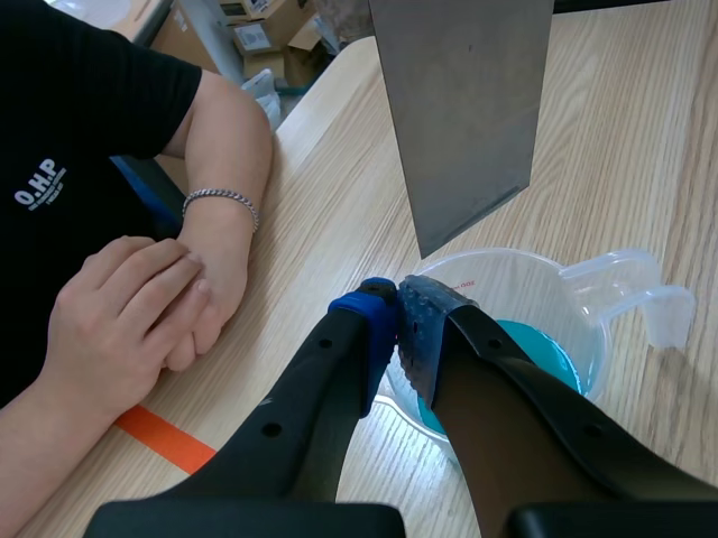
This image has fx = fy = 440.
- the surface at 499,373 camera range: 7.9 centimetres
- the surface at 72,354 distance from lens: 28.1 centimetres
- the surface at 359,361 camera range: 9.8 centimetres
